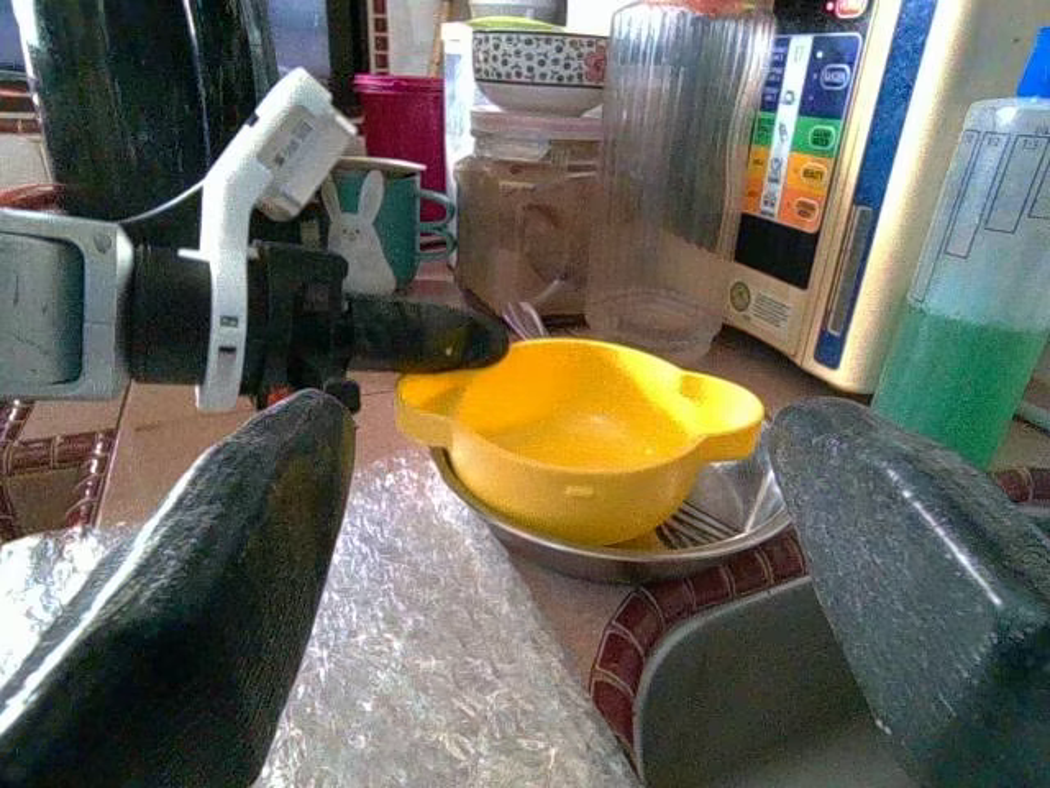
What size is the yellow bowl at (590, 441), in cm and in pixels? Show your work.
True span ~ 12.1 cm
Edge pixels: (398, 385), (696, 473)
Apparent span = sqrt((696 - 398)**2 + (473 - 385)**2) = 311 px
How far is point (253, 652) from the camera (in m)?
0.065
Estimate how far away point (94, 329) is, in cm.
19.6
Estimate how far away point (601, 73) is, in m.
0.430
